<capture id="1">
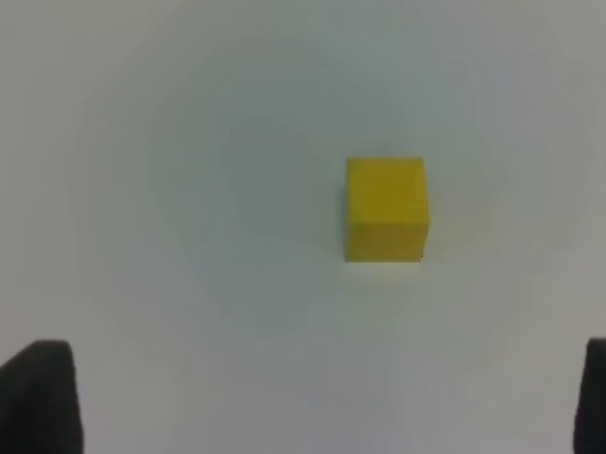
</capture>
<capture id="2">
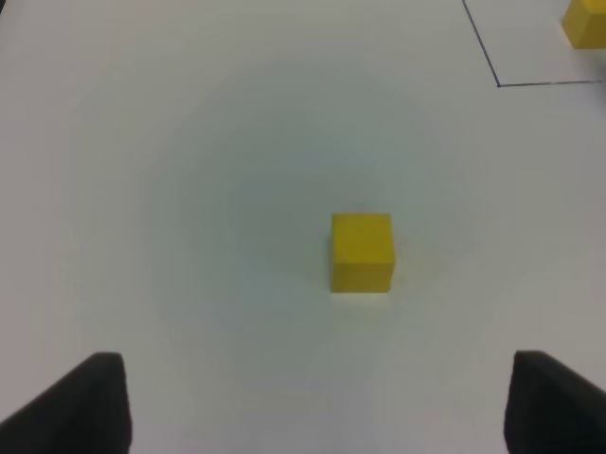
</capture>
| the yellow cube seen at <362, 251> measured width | 4.0 centimetres |
